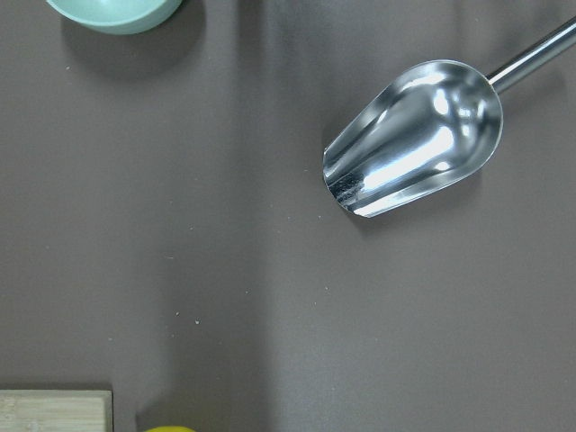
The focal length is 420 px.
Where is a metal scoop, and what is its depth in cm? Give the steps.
Pixel: (430, 130)
Edge pixels: (432, 61), (481, 166)
Apparent size = sqrt((481 - 432)^2 + (166 - 61)^2) = 116 px
True size ≈ 9.3 cm
Distance = focal length * true size / apparent size = 420 * 9.3 / 116 = 33.7 cm
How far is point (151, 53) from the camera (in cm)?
38.1
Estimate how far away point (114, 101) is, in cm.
38.0
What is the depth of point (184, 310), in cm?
36.9
